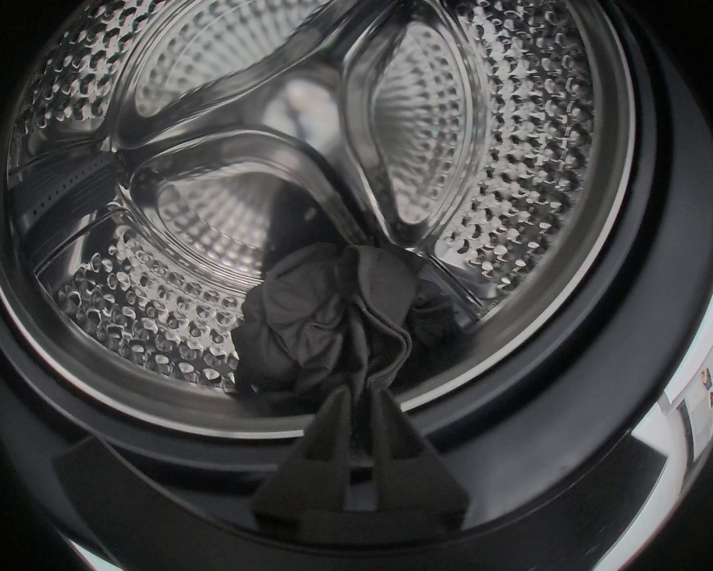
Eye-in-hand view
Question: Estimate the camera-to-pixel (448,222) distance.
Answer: 275 mm from the camera.

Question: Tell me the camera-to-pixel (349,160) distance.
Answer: Approximately 190 mm.

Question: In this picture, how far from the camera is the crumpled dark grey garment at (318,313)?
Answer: Roughly 131 mm.

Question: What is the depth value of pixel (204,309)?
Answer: Around 205 mm.

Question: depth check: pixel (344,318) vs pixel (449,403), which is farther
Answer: Pixel (344,318) lies farther out.

